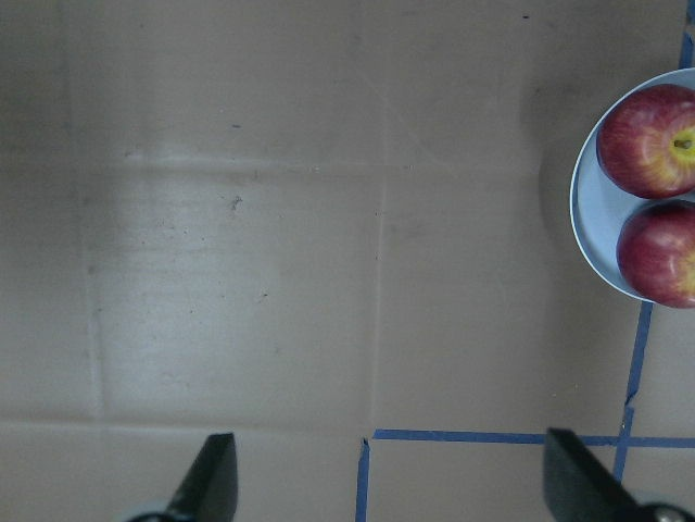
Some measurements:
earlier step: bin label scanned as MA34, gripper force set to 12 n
Input: Depth estimate for the spot at <39, 30>, please. Give it in cm.
Output: about 39.0 centimetres
Input: How far does the camera sit from the spot at <412, 297>? Give it in cm.
Output: about 43.2 centimetres
Input: How far off is the plate at <586, 208> from whoever took this picture? Give it in cm.
Output: about 40.9 centimetres
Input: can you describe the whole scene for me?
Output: the camera looks down on a creased brown surface that looks like cardboard, marked with strips of blue tape toward the bottom and right. a pale round dish holding two red apples is partly cut off at the right side. two dark gripper fingers poke in from the bottom edge, and most of the surface is empty.
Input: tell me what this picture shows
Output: a gripper's view looking down at a brown cardboard-like surface with two red apples in a pale dish at the right edge.
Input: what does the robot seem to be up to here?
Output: probably picking or placing fruit
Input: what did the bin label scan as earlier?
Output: MA34
